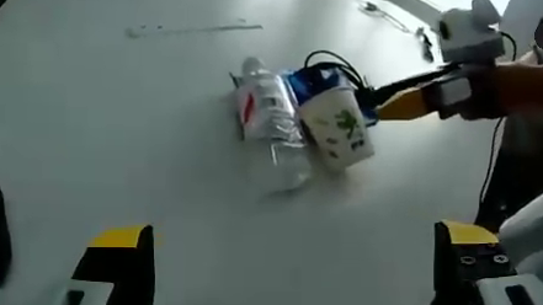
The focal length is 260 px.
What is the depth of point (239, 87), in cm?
30.8
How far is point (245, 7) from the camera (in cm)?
64.6
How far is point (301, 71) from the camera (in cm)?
38.1
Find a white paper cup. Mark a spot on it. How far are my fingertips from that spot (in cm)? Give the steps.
Where the fingertips would meet: pixel (281, 218), depth ~ 12.4 cm
White paper cup: pixel (331, 114), depth ~ 26.9 cm
Forward = object depth - fingertip depth = 26.9 - 12.4 = 14.5 cm
Right of the fingertips ~ 4.9 cm
Down from the fingertips ~ -5.3 cm
Distance = sqrt(forward**2 + right**2 + down**2) = sqrt(14.5**2 + 4.9**2 + (-5.3)**2) = 16.2 cm
